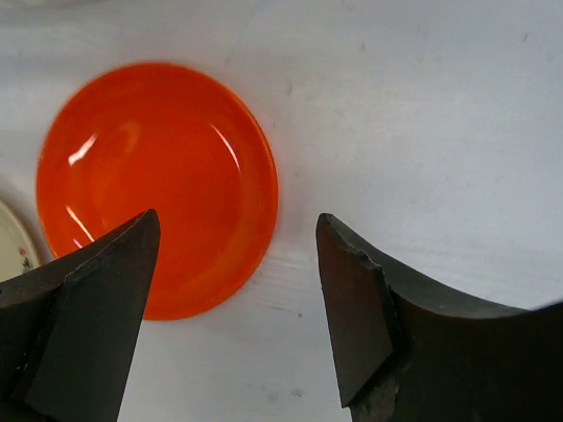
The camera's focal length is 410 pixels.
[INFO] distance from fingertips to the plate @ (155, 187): 0.116 m
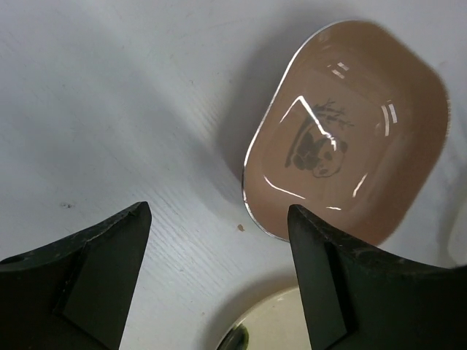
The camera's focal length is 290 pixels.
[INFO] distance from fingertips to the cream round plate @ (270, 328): 0.165 m
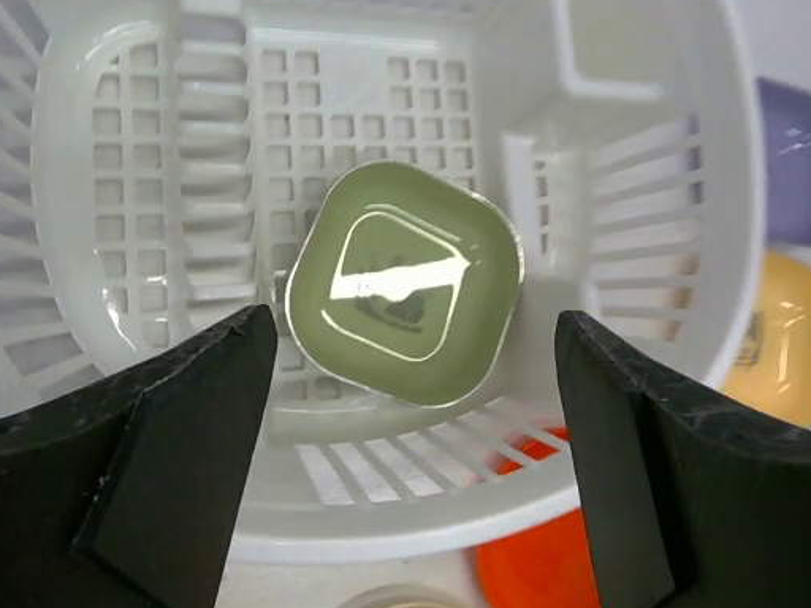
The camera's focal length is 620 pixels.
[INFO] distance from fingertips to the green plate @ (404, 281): 0.242 m
